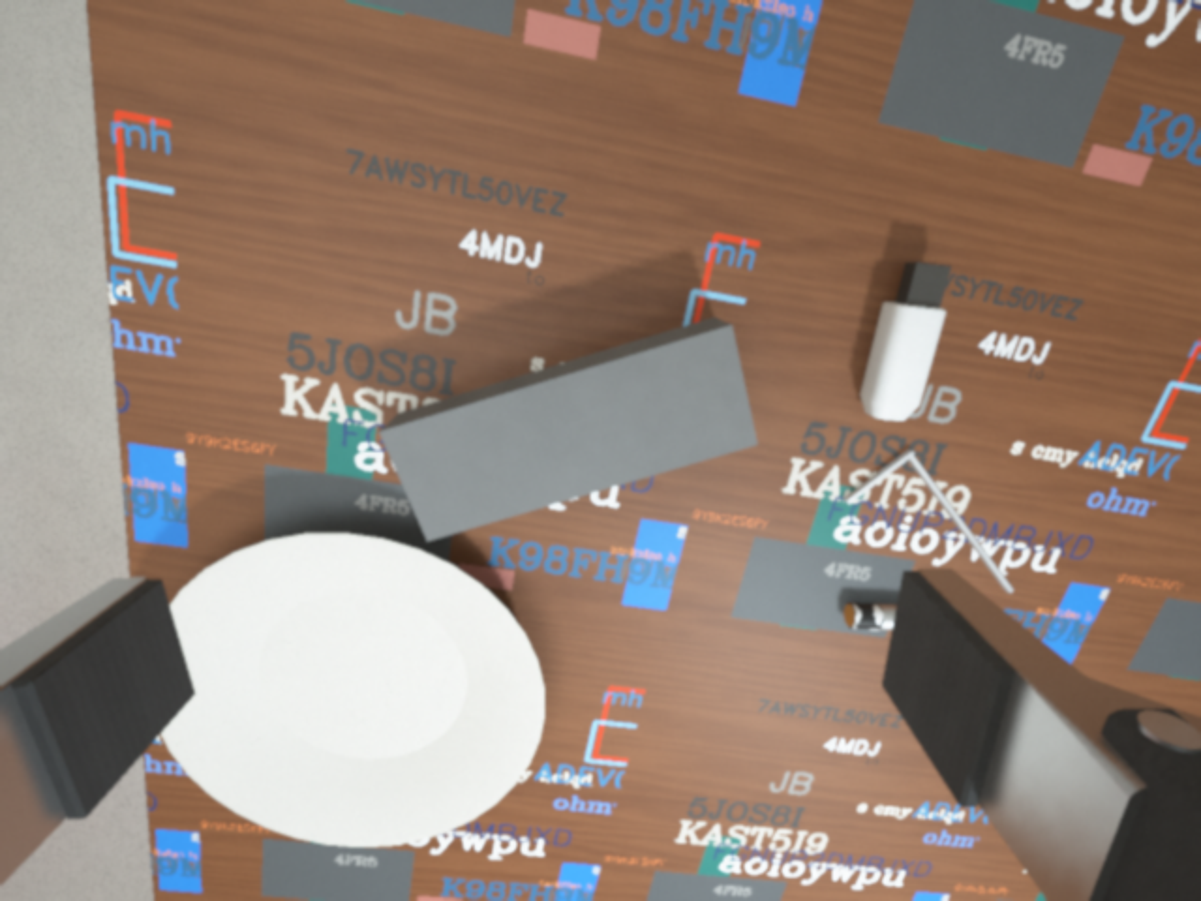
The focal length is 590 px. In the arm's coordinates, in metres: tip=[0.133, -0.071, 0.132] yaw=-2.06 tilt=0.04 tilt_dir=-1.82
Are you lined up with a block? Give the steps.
Block: at (573, 428)
Going straight down, the gripper lands at: (554, 427)
Offset right in the picture ~ 0.006 m
Offset up in the picture ~ 0.000 m
Picture right, in the arm's axes = (cos(yaw), sin(yaw)) = (cos(-2.06), sin(-2.06)) = (-0.470, -0.883)
Picture up, in the arm's axes = (-sin(yaw), cos(yaw)) = (0.883, -0.470)
Move = offset right * picture right + offset up * picture up = 0.006 * (-0.470, -0.883) + 0.000 * (0.883, -0.470) = (-0.003, -0.005) m
New position = tip + move = (0.133, -0.071) + (-0.003, -0.005) = (0.130, -0.076) m
Distance to move = sqrt((-0.003)**2 + (-0.005)**2) = 0.006 m
Lined up (within 0.02 m)? 0.006 < 0.02, so yes
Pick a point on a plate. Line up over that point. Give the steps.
Plate: at (353, 691)
Going straight down, the gripper lands at: (554, 427)
Offset right in the picture ~ -0.090 m
Offset up in the picture ~ -0.119 m
Picture right, in the arm's axes = (cos(yaw), sin(yaw)) = (cos(-2.06), sin(-2.06)) = (-0.470, -0.883)
Picture up, in the arm's axes = (-sin(yaw), cos(yaw)) = (0.883, -0.470)
Move = offset right * picture right + offset up * picture up = -0.090 * (-0.470, -0.883) + (-0.119) * (0.883, -0.470) = (-0.063, 0.135) m
New position = tip + move = (0.133, -0.071) + (-0.063, 0.135) = (0.070, 0.064) m
Distance to move = sqrt((-0.063)**2 + 0.135**2) = 0.149 m
Already lined up (within 0.02 m)? 0.149 >= 0.02, so no
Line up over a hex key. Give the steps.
Hex key: at (942, 502)
Going straight down, the gripper lands at: (554, 427)
Offset right in the picture ~ 0.152 m
Offset up in the picture ~ -0.041 m
Picture right, in the arm's axes = (cos(yaw), sin(yaw)) = (cos(-2.06), sin(-2.06)) = (-0.470, -0.883)
Picture up, in the arm's axes = (-sin(yaw), cos(yaw)) = (0.883, -0.470)
Move = offset right * picture right + offset up * picture up = 0.152 * (-0.470, -0.883) + (-0.041) * (0.883, -0.470) = (-0.108, -0.115) m
New position = tip + move = (0.133, -0.071) + (-0.108, -0.115) = (0.025, -0.186) m
Distance to move = sqrt((-0.108)**2 + (-0.115)**2) = 0.158 m
Already lined up (within 0.02 m)? 0.158 >= 0.02, so no
